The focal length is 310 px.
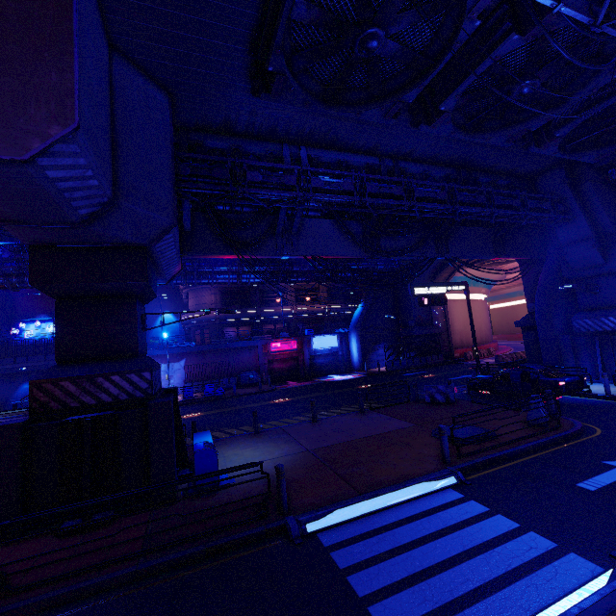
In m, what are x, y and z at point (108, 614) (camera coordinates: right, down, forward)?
(-3.32, 5.09, 5.12)

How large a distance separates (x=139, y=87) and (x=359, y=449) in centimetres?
1367

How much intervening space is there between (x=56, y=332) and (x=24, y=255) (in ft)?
64.0

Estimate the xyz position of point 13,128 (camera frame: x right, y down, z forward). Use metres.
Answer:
(-4.83, -2.95, 5.06)

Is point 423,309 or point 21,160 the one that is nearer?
point 21,160

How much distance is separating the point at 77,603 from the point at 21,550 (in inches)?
107

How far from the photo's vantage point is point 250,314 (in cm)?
3959

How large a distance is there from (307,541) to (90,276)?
9.00m

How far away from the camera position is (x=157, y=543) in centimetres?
661

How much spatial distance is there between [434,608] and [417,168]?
16.8m

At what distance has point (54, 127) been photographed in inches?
207

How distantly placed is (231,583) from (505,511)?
19.4 ft

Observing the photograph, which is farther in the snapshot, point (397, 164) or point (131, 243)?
point (397, 164)

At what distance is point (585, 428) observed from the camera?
444 inches

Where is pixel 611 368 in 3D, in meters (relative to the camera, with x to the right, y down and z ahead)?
(17.05, 3.38, 17.30)

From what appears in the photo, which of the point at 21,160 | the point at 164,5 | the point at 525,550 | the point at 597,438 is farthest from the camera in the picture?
the point at 597,438

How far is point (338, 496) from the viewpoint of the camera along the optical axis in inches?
309

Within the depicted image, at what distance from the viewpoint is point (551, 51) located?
9430mm

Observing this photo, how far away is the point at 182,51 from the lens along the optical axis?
8984 millimetres

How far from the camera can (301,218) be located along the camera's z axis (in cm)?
1594

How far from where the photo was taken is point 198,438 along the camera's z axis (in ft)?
38.3

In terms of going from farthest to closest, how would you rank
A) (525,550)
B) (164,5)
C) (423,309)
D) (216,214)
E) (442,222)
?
(423,309) > (442,222) > (216,214) > (164,5) > (525,550)

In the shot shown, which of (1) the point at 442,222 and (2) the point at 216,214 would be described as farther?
(1) the point at 442,222
